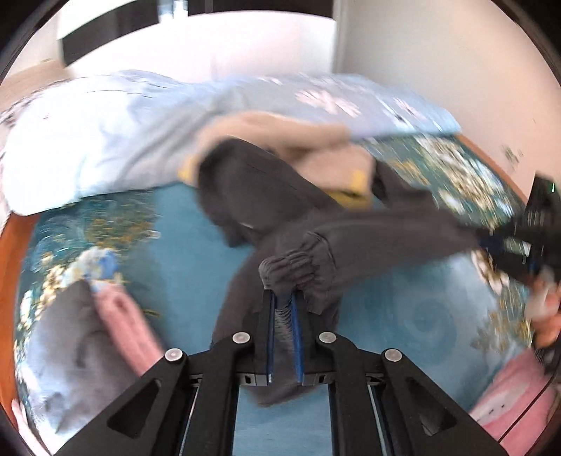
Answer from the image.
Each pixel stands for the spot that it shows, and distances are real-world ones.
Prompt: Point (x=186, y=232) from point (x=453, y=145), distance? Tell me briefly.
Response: Straight-line distance, point (x=186, y=232) to point (x=453, y=145): 112.6 centimetres.

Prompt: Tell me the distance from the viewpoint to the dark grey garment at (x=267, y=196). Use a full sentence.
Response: The dark grey garment at (x=267, y=196) appears at a camera distance of 26.7 centimetres.

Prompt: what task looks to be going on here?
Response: Someone seems to be sorting or folding clothes on a bed.

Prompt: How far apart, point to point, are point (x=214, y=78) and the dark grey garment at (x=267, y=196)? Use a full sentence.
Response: The Euclidean distance from point (x=214, y=78) to the dark grey garment at (x=267, y=196) measures 144.9 centimetres.

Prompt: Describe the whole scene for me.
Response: A bed with blue-green floral bedding has clothes lying on it, including dark, tan and pink pieces. Black gripper fingers reach in from the bottom, near a dark grey garment stretched out across the middle. Part of a person's hand and some pink fabric show at the right edge.

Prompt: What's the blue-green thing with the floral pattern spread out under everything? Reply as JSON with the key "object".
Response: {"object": "floral bedding"}

